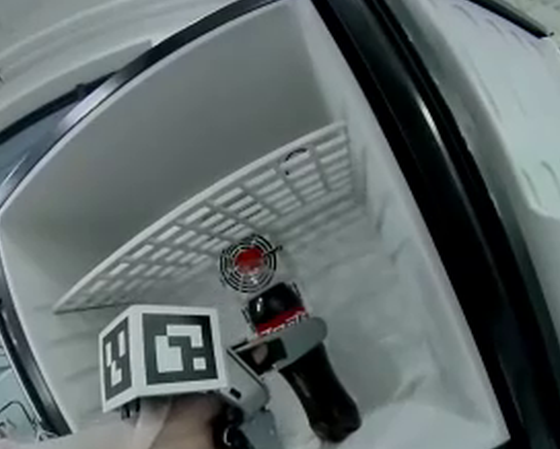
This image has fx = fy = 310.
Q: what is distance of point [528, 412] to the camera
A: 13.6 centimeters
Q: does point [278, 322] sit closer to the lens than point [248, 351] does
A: No
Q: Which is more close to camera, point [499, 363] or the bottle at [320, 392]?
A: Point [499, 363]
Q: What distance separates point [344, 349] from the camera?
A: 39.7 centimeters
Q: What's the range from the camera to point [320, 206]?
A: 43.8 centimeters
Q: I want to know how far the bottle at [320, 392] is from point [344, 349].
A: 9.8 centimeters
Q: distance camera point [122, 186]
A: 38.5 centimeters
